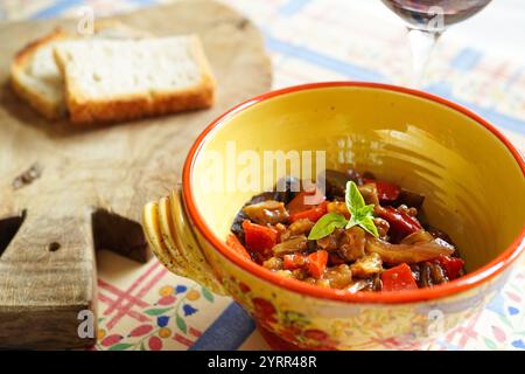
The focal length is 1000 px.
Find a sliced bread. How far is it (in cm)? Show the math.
Pixel: (134, 77)
Endpoints: (64, 78), (211, 75)
Apparent span = sqrt((211 - 64)^2 + (78 - 75)^2) = 147 px
Real span: about 10.3 cm
Depth = focal length * real span / apparent span = 1000 * 10.3 / 147 = 70.1 cm
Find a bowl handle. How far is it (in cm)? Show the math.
Pixel: (177, 241)
Endpoints: (153, 202), (218, 293)
Apparent span = sqrt((218 - 153)^2 + (293 - 202)^2) = 112 px
Real span: about 5.5 cm
Depth = focal length * real span / apparent span = 1000 * 5.5 / 112 = 49.1 cm
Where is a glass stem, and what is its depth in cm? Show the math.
Pixel: (420, 53)
Endpoints: (417, 88), (424, 30)
Apparent span = sqrt((424 - 417)^2 + (88 - 30)^2) = 58 px
Real span: about 3.5 cm
Depth = focal length * real span / apparent span = 1000 * 3.5 / 58 = 60.3 cm
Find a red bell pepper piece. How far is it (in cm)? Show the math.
Pixel: (399, 222)
Endpoints: (376, 209), (414, 231)
Apparent span = sqrt((414 - 376)^2 + (231 - 209)^2) = 44 px
Real span: about 2.3 cm
Depth = focal length * real span / apparent span = 1000 * 2.3 / 44 = 52.3 cm
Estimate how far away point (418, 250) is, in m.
0.499
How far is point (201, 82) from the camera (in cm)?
68.8
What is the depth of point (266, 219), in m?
0.528
